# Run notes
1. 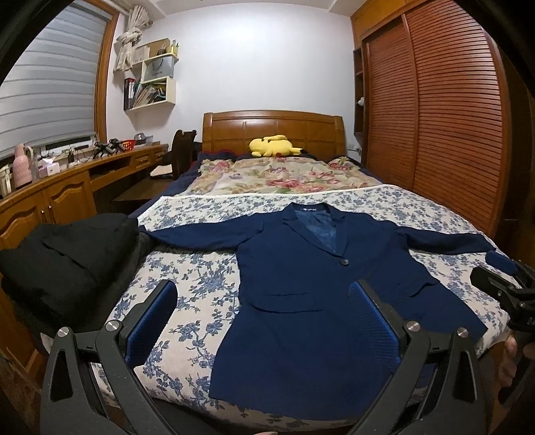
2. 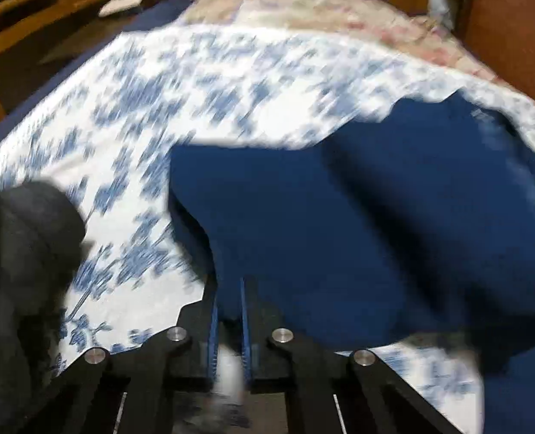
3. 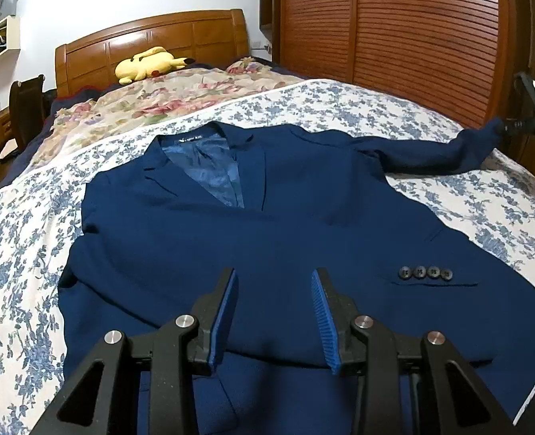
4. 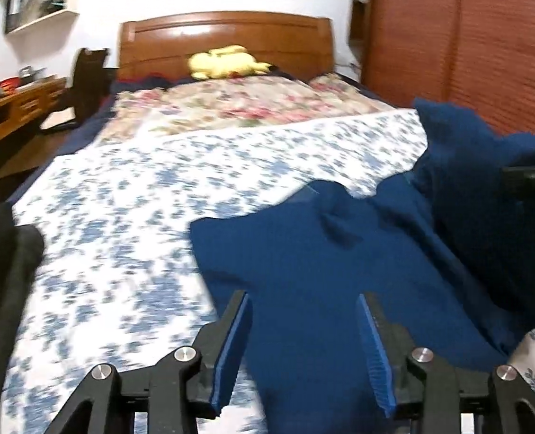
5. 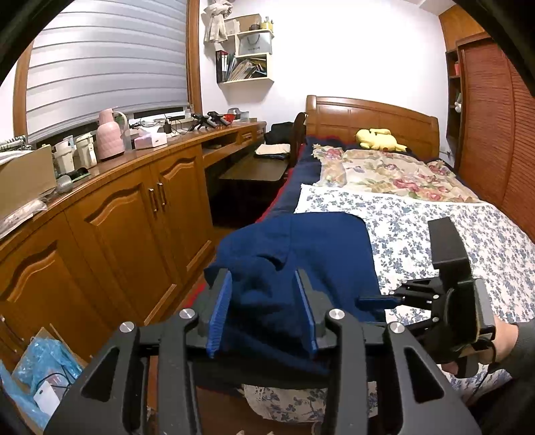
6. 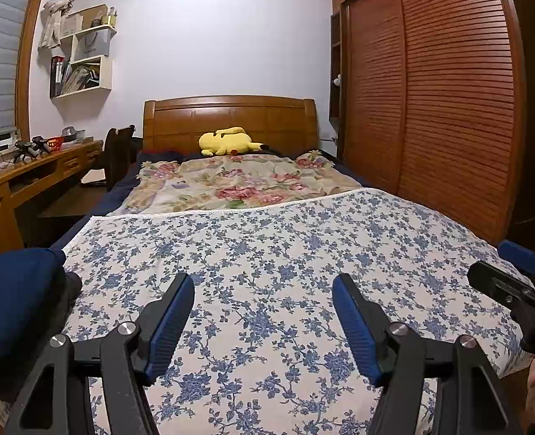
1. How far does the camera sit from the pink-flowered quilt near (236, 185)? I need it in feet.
4.3 feet
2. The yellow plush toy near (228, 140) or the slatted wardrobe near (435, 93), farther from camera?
the yellow plush toy
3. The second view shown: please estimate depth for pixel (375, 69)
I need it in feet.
1.1 feet
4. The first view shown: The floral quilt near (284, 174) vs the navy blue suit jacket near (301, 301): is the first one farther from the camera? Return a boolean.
true
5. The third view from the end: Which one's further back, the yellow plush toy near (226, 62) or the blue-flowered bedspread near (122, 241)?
the yellow plush toy
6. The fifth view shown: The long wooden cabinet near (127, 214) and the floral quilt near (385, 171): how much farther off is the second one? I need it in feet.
1.9 feet
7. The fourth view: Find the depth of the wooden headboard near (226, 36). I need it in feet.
5.2 feet
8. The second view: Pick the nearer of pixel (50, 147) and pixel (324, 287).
pixel (324, 287)
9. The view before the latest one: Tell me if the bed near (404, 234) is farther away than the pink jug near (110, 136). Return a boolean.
false
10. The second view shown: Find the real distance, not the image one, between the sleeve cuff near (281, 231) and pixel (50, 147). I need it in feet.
0.7 feet
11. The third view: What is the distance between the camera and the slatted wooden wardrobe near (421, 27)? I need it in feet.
1.8 feet
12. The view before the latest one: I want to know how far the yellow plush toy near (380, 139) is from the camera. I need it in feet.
4.8 feet
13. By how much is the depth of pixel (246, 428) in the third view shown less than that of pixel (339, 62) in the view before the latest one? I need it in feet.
4.3 feet
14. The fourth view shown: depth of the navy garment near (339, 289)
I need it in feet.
0.8 feet
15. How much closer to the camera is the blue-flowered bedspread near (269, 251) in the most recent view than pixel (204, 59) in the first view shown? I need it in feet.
2.8 feet
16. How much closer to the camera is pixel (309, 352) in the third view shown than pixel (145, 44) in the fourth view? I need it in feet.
4.3 feet
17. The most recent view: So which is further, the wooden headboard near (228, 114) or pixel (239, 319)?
the wooden headboard near (228, 114)
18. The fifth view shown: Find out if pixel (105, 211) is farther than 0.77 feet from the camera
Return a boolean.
true
